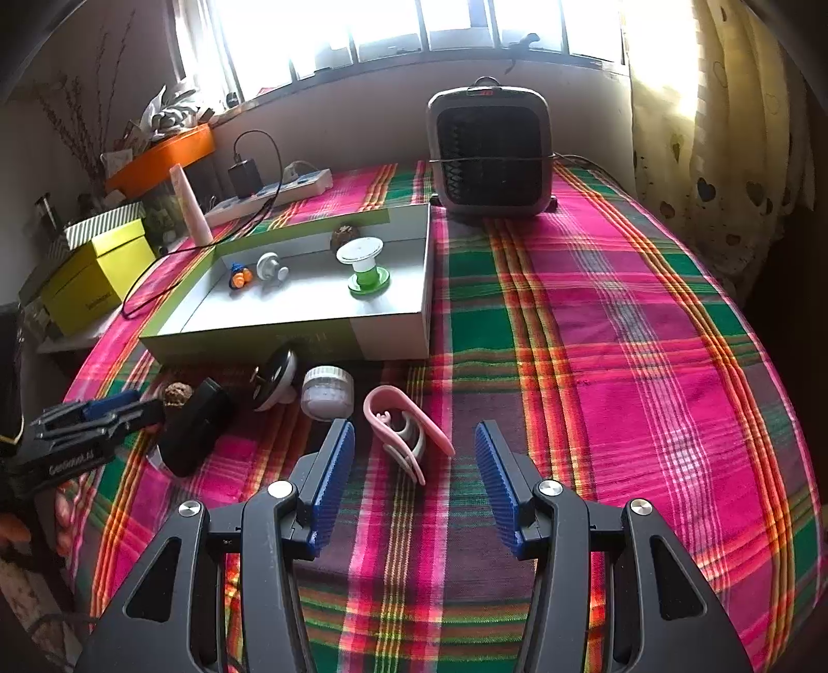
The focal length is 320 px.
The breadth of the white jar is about 26mm.
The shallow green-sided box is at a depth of 175mm.
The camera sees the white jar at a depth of 148mm.
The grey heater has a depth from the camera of 243mm.
